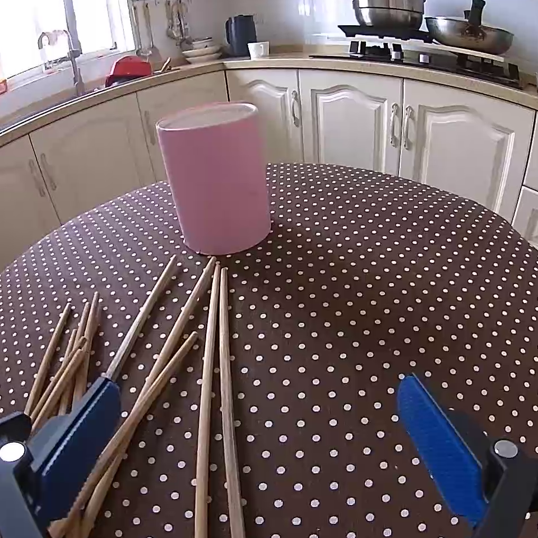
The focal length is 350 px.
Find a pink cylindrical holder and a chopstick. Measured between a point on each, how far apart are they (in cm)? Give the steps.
Pink cylindrical holder: at (212, 145), depth ≈ 23.3 cm
Chopstick: at (202, 449), depth ≈ 15.2 cm
Gap across the image ≈ 17.8 cm
Depth gap = 23.3 − 15.2 = 8.1 cm
Total distance = √(gap across the image² + depth gap²) = √(17.8² + 8.1²) = 19.6 cm
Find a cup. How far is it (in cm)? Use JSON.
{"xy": [258, 50], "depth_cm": 130.1}
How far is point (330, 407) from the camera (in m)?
0.166
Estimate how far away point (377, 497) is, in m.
0.126
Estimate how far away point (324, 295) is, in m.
0.231
